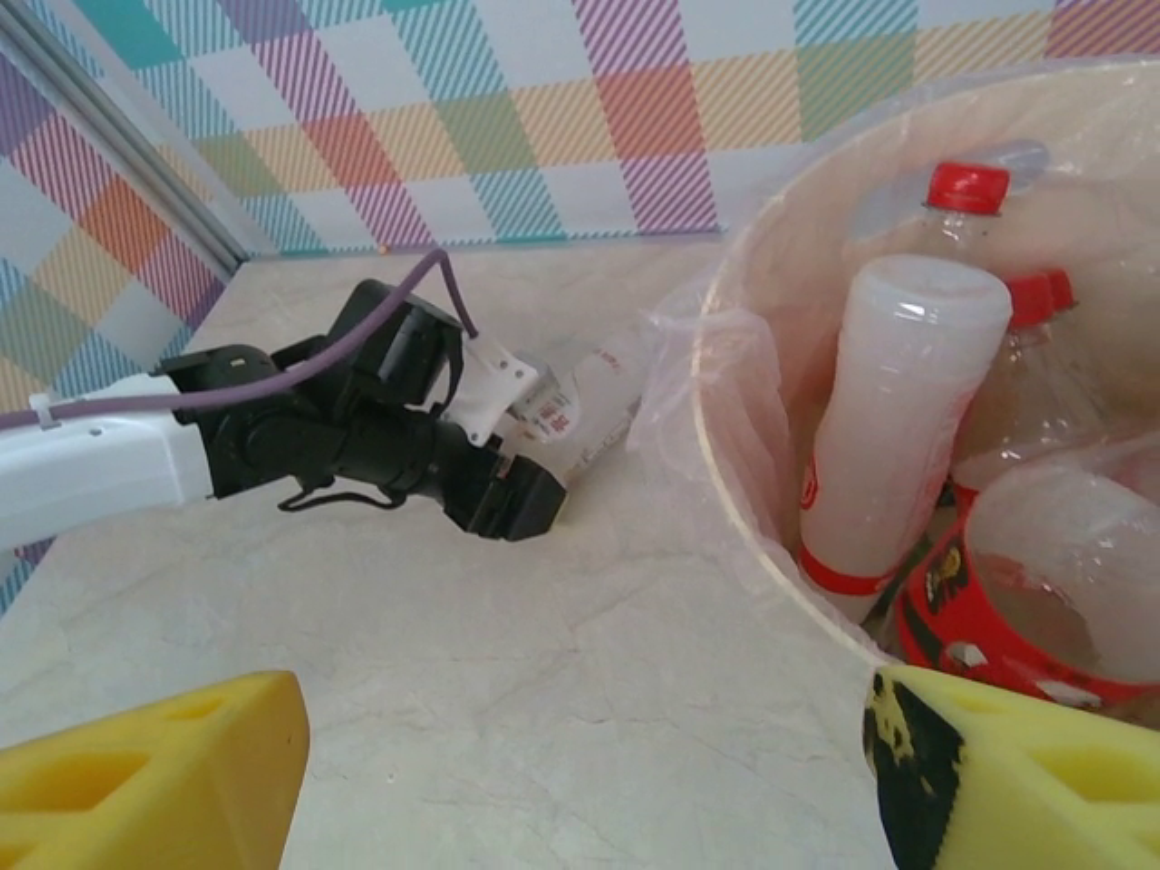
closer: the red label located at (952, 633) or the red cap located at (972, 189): red label
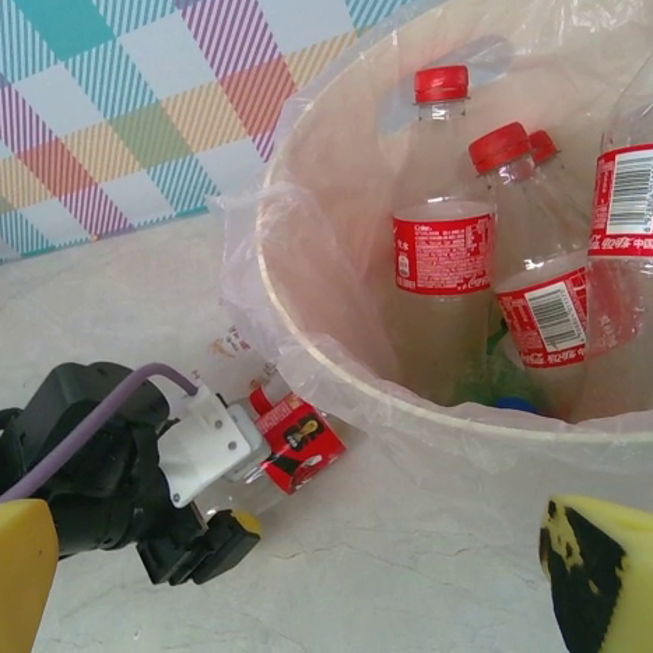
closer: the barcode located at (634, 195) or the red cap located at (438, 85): barcode
